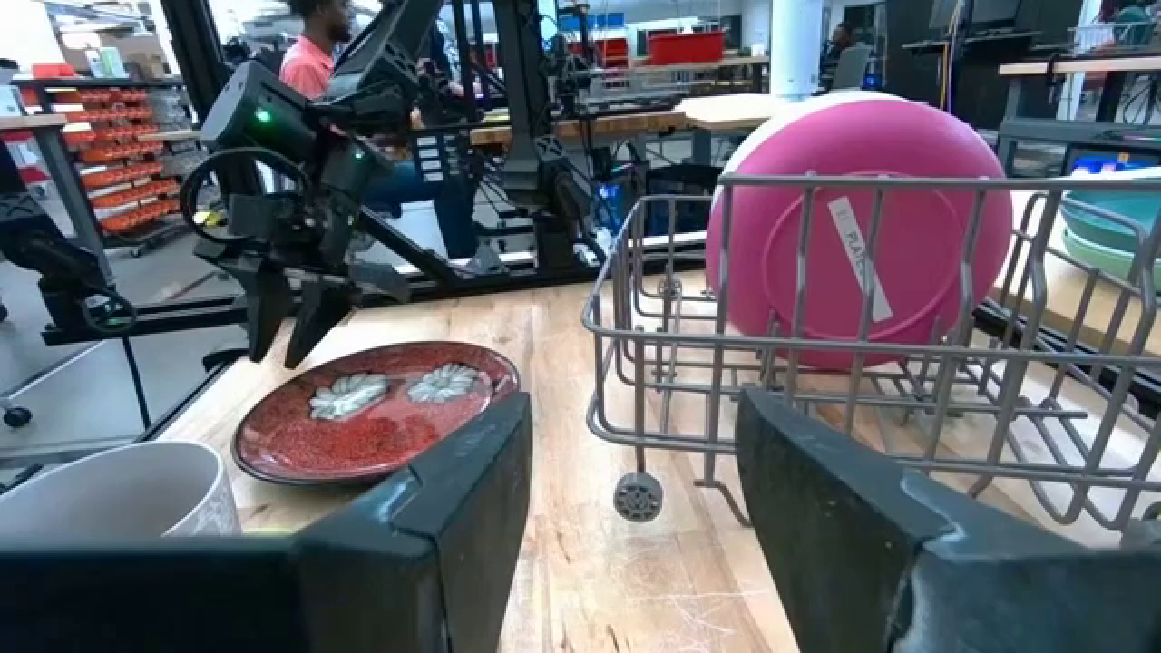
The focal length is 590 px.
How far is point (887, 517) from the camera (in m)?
0.06
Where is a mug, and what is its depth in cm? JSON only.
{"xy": [142, 490], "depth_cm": 28.7}
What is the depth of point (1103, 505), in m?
0.32
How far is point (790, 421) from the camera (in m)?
0.09
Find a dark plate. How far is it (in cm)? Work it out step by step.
Position in the image: (352, 418)
Edge pixels: (235, 460), (513, 367)
Apparent span = sqrt((513 - 235)^2 + (460 - 367)^2) = 293 px
True span ≈ 21.2 cm
Depth = focal length * true span / apparent span = 590 * 21.2 / 293 = 42.7 cm
